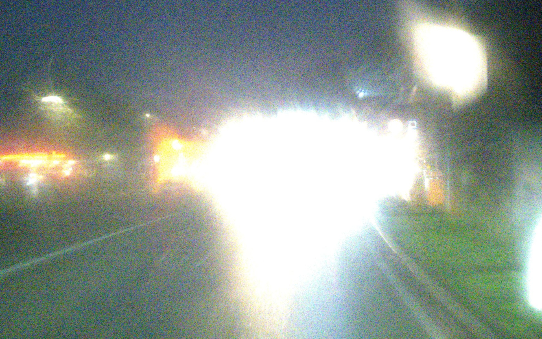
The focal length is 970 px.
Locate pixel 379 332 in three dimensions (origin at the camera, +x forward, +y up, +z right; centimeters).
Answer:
(843, -144, 96)

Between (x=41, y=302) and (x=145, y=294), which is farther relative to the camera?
(x=145, y=294)

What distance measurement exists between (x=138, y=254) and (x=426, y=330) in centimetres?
627

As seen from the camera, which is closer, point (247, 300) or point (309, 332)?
point (309, 332)

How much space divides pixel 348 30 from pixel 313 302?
32964 mm

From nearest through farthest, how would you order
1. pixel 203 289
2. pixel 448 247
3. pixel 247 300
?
pixel 247 300 → pixel 203 289 → pixel 448 247

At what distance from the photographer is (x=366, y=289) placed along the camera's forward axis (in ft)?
36.0

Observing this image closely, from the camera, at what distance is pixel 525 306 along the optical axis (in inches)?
341

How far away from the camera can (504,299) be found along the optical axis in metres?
9.20

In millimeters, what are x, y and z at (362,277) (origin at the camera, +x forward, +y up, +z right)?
(11922, -1369, 1154)

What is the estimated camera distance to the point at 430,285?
11.0 m

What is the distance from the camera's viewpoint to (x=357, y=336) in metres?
8.34

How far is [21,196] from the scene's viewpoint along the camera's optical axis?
87.6 ft

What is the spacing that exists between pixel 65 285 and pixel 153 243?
15.7 ft

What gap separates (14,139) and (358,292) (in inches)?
744

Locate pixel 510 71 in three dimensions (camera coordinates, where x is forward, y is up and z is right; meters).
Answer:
(20.82, 2.02, 5.19)

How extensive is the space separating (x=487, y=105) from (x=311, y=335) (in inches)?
542

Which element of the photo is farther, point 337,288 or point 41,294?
point 337,288

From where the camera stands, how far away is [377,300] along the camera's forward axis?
33.3ft

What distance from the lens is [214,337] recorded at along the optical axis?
7.84 meters

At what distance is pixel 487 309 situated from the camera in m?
8.72

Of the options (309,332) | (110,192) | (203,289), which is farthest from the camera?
(110,192)

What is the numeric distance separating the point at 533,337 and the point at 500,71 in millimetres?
13976
